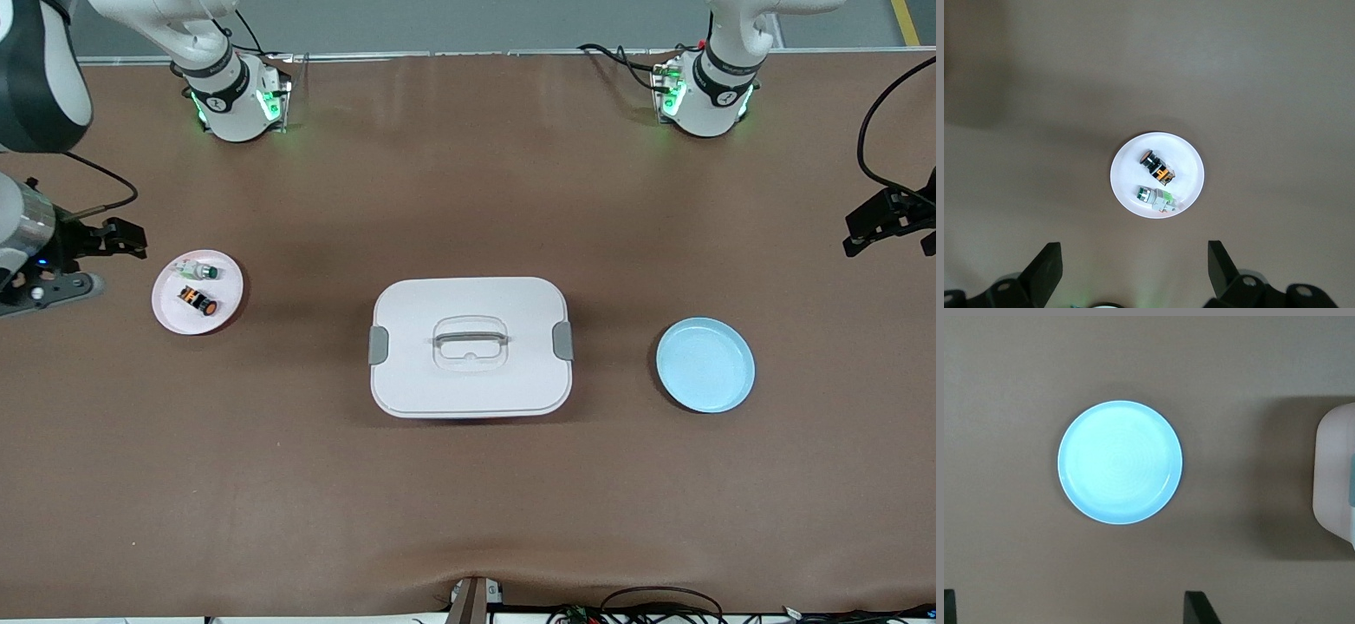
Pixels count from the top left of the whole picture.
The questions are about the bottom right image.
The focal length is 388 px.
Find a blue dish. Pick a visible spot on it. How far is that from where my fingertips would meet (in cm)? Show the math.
Where the fingertips would meet: at (1069, 613), depth ≈ 16.4 cm
Blue dish: at (1120, 464), depth ≈ 59.1 cm
Forward = object depth - fingertip depth = 59.1 - 16.4 = 42.7 cm
Right of the fingertips ≈ 5.0 cm
Down from the fingertips ≈ -6.7 cm
Straight-line distance = sqrt(forward^2 + right^2 + down^2) = sqrt(42.7^2 + 5.0^2 + (-6.7)^2) = 43.5 cm
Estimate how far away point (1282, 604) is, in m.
0.619
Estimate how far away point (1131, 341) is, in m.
0.580
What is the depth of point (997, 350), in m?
0.580
